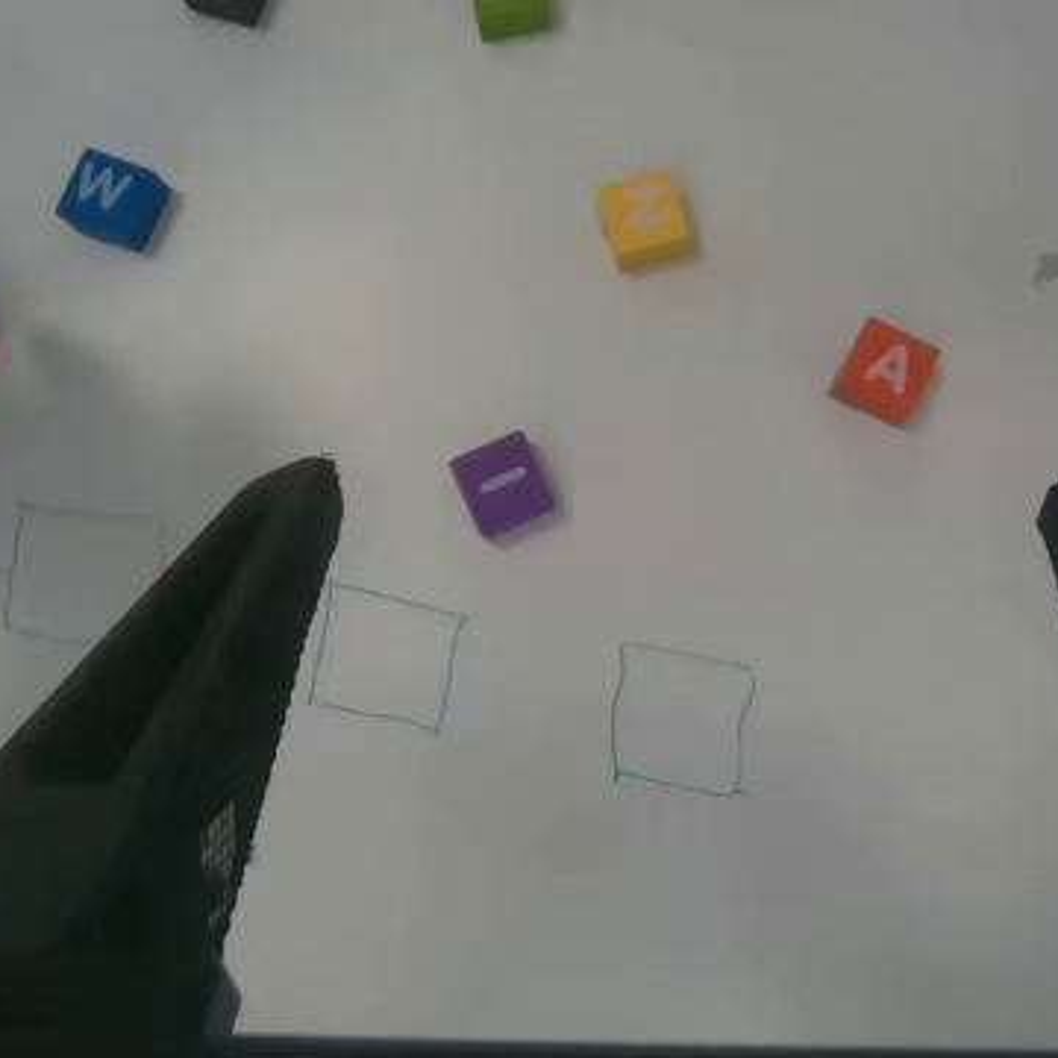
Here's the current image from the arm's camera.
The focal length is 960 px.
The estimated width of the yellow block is 0.033 m.
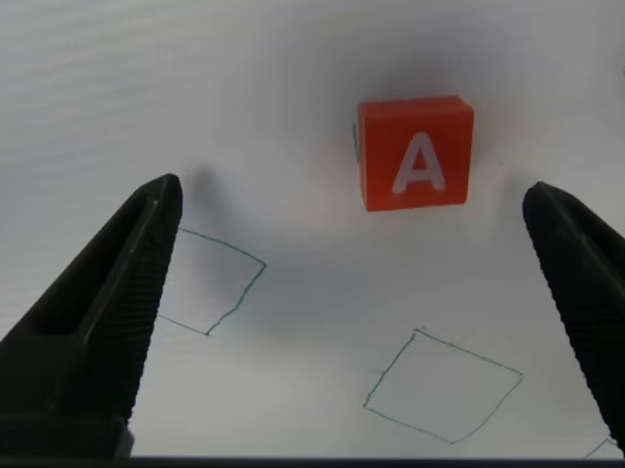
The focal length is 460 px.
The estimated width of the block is 0.029 m.
